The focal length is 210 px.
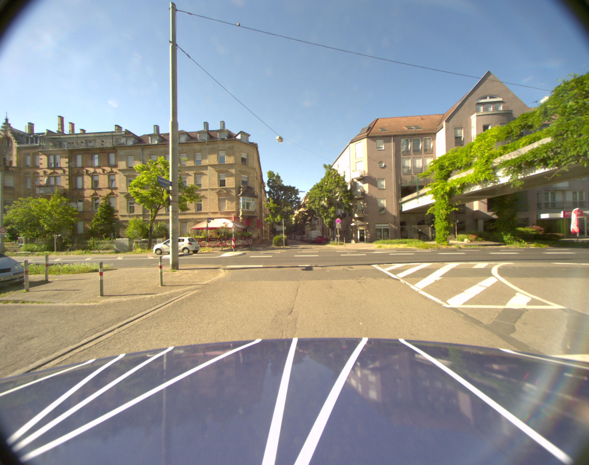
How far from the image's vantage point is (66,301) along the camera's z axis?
5.57 meters

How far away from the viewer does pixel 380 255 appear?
13386 mm

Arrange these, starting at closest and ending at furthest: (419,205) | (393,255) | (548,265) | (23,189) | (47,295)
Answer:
1. (47,295)
2. (548,265)
3. (393,255)
4. (419,205)
5. (23,189)

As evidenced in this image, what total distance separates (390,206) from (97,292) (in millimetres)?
30588

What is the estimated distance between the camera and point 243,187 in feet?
101

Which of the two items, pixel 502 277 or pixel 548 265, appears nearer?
pixel 502 277

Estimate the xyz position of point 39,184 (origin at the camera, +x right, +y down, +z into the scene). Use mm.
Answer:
(-42011, -8189, 33869)

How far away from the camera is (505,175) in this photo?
43.9 feet

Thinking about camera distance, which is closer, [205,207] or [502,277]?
[502,277]

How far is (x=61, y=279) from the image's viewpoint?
8.11 metres

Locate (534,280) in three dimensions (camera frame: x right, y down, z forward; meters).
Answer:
(7.26, 1.39, 6.28)

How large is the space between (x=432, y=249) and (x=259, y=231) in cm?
2893

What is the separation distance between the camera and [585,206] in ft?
89.4

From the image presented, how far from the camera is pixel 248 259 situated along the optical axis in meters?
12.9

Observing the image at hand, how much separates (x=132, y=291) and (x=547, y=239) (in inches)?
1406

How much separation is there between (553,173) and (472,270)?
9631mm

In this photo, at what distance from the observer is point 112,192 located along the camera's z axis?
32.5 m

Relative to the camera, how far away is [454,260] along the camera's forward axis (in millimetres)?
10361

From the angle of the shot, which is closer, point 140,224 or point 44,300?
point 44,300

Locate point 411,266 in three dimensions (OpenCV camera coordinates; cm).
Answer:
(498, 138, 890)

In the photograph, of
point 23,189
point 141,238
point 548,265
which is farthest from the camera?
point 23,189

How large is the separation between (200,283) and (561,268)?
1366 cm

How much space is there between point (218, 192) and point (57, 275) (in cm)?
2353
